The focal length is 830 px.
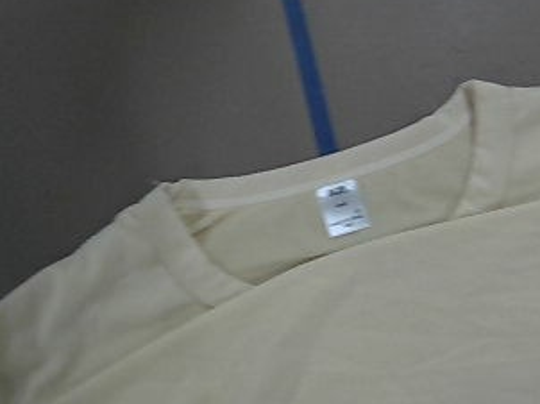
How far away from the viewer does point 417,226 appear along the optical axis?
41.0 centimetres

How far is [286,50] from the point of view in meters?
0.436

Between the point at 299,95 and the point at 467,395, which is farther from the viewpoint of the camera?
the point at 299,95

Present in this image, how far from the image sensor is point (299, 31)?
0.438 meters

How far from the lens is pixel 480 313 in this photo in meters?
0.397

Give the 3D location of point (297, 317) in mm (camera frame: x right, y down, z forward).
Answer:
(13, 56, 403)

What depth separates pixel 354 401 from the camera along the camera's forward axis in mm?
393

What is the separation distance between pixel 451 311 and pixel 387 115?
0.104 m

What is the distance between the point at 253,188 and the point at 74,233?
94mm

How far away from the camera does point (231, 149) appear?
0.426 meters

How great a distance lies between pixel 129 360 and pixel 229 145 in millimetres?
118

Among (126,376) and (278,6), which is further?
(278,6)

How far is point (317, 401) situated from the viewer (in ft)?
1.293

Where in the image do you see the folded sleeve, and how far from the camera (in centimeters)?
[471, 356], 39.3 centimeters

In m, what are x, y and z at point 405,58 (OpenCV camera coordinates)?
(0.071, -0.075, 0.429)

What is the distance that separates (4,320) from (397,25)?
0.826 feet

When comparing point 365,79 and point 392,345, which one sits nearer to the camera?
point 392,345

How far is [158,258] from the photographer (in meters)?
0.415
